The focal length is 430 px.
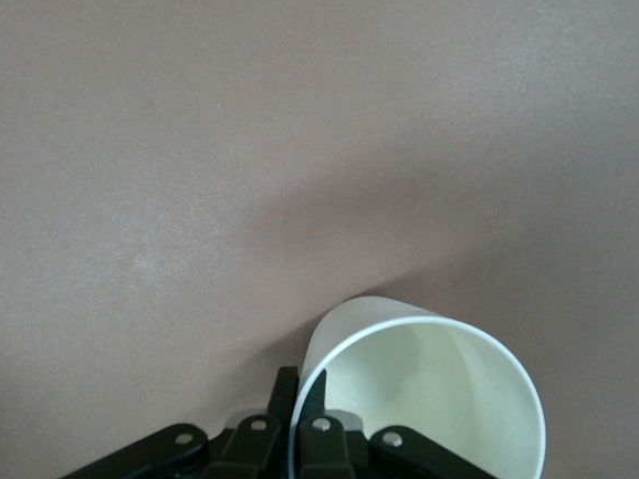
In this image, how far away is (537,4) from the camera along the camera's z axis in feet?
0.66

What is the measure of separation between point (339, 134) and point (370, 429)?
14.0 cm

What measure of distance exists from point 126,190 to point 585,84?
8.87 inches

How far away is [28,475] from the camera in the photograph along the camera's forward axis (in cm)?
20.7

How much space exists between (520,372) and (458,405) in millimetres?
52

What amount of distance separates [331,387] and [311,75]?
0.15m

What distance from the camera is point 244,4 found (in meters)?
0.20

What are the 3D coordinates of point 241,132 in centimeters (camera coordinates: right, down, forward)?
(-3.6, -5.0, 20.2)

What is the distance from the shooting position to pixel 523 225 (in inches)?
8.14

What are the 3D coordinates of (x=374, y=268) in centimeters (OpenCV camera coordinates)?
(2.6, 1.4, 20.6)

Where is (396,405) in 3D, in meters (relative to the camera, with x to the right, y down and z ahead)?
(0.036, 0.078, 0.199)

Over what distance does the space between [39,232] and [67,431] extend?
9.7 cm

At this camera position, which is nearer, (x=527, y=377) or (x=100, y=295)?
(x=527, y=377)

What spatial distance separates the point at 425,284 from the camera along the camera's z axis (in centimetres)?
20.7

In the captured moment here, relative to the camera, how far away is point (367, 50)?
202 mm

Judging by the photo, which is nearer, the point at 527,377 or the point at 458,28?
the point at 527,377

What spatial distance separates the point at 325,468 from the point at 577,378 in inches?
6.87

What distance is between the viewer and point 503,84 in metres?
0.20

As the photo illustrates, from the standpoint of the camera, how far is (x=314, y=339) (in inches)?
7.20

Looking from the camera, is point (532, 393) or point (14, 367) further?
point (14, 367)

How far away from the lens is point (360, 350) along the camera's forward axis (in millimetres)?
202
